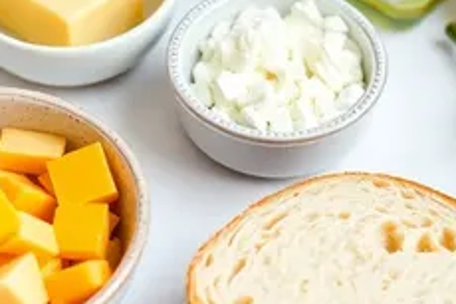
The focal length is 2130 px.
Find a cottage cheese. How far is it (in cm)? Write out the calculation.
Location: (280, 68)
Edges: (193, 72), (361, 66)
Size in the image = sqrt((361 - 193)^2 + (72 - 66)^2) = 168 px
Physical size ≈ 6.3 cm
Depth = focal length * physical size / size in the image = 2130 * 6.3 / 168 = 79.9 cm
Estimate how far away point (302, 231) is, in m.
0.761
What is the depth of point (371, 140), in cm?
81.6
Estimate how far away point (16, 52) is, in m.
0.810
